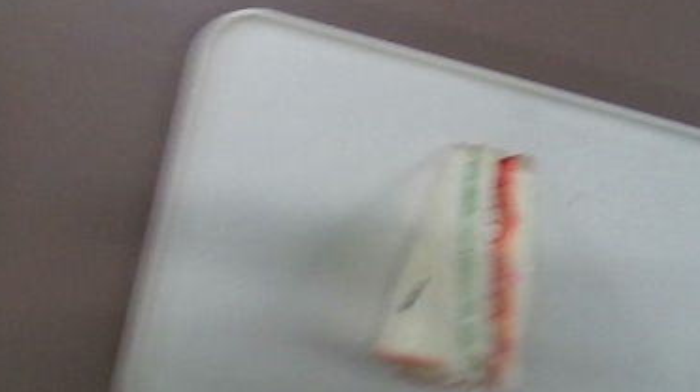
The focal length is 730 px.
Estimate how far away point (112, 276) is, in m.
0.443
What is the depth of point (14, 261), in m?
0.439
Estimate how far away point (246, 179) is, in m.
0.432
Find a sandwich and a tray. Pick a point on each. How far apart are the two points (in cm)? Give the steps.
Sandwich: pixel (463, 279), depth ≈ 44.5 cm
Tray: pixel (276, 223), depth ≈ 43.7 cm
Gap across the image ≈ 11.8 cm
Depth gap = 44.5 - 43.7 = 0.8 cm
Total distance = sqrt(gap across the image^2 + depth gap^2) = sqrt(11.8^2 + 0.8^2) = 11.8 cm
